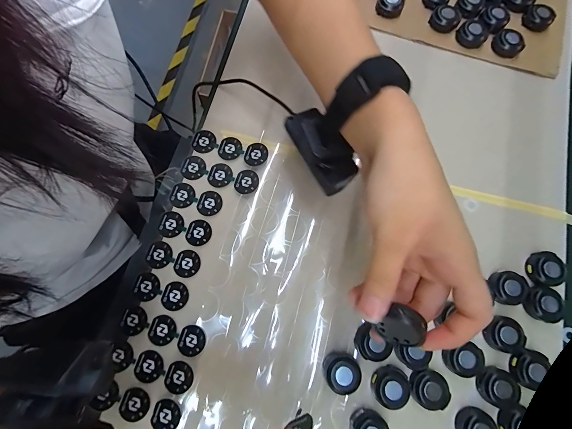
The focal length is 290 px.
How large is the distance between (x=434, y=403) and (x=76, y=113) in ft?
1.037

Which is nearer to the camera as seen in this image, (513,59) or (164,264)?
(164,264)

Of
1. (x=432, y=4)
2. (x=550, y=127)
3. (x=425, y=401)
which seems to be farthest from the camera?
(x=432, y=4)

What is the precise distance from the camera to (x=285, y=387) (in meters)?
0.242

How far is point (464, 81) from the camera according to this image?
32.7 centimetres

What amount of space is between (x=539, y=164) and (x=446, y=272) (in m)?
0.238

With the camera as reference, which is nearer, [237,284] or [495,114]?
[237,284]

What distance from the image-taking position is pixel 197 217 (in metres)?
0.272

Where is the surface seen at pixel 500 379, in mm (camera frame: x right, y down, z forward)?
(176, 136, 241)

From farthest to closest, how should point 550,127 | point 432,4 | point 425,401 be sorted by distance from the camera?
1. point 432,4
2. point 550,127
3. point 425,401

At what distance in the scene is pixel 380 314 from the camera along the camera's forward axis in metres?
0.163

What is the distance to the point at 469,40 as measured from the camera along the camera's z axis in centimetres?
32.1

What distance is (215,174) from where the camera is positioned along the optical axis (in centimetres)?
28.2

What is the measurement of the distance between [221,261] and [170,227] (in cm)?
5.8

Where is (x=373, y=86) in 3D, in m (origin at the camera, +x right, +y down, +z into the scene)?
(0.053, -0.078, 0.178)

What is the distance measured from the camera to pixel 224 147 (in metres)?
0.289

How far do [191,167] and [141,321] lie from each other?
14.4cm

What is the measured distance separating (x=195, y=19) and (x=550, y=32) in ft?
4.268

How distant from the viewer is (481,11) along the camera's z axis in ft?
1.092

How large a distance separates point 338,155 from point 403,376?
0.187m

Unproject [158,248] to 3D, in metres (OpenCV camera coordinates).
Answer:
(-0.115, 0.031, 0.264)

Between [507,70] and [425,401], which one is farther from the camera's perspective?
[507,70]

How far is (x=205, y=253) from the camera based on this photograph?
0.262m
